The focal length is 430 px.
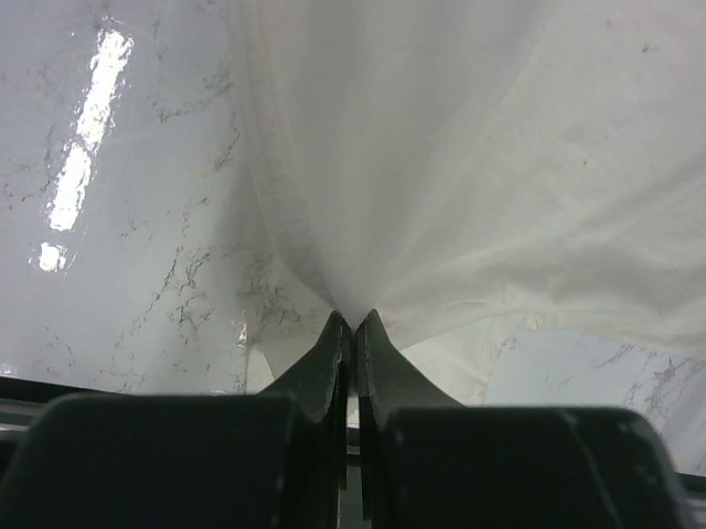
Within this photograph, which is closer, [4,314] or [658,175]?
[4,314]

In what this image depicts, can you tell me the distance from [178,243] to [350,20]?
13.5cm

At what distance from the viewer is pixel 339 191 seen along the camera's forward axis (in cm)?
23.2

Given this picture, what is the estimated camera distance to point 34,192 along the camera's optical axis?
18.6 cm

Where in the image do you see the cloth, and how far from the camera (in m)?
(463, 165), 0.253 m

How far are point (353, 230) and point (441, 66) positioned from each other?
0.320ft

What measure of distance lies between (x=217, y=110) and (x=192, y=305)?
0.333 feet

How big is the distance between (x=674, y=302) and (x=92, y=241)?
435 millimetres

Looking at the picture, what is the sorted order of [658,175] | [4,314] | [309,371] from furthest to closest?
[658,175], [4,314], [309,371]

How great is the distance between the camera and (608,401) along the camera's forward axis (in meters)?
0.410

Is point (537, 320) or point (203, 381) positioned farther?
point (537, 320)

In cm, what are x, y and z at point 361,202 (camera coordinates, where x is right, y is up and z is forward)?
(0.1, 3.5, 23.8)

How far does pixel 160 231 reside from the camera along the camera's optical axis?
211mm

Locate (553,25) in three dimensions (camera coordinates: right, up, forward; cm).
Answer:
(10.7, 13.3, 23.7)

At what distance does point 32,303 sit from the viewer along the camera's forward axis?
204 mm

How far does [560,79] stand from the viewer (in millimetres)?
253

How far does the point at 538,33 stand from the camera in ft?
0.772

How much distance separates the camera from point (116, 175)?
0.194m
